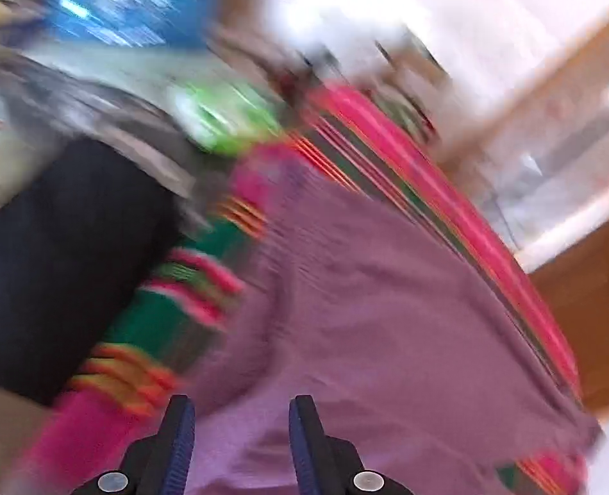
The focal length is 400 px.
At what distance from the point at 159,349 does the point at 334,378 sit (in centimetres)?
10.2

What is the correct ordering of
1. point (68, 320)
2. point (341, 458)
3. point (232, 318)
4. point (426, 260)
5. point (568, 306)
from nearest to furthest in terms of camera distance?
point (341, 458) < point (232, 318) < point (68, 320) < point (426, 260) < point (568, 306)

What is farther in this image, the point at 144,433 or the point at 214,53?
the point at 214,53

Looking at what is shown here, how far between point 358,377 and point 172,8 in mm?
563

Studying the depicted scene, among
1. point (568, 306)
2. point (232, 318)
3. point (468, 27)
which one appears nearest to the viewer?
point (232, 318)

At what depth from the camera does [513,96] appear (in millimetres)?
1235

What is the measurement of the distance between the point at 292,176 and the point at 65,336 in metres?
0.21

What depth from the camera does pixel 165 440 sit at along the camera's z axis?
84mm

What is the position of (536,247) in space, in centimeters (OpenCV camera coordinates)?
(122.6, -4.0, 182.9)

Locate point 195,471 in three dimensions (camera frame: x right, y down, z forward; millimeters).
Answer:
(-44, 93, 141)

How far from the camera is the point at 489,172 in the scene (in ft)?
5.56

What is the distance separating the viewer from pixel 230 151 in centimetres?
48.6

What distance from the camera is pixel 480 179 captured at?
1732 millimetres

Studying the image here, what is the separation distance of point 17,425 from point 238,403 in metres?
0.78

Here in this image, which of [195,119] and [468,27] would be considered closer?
[195,119]

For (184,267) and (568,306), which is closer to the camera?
(184,267)

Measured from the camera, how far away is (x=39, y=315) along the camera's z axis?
0.759ft

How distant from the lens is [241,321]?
0.21m

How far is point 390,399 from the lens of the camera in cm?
24.0

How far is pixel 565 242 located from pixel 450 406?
1.92 meters

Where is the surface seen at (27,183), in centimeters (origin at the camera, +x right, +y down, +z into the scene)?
(-22.9, -6.3, 27.1)

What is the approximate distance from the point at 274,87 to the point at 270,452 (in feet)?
4.31

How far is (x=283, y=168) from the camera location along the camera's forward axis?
0.33 meters
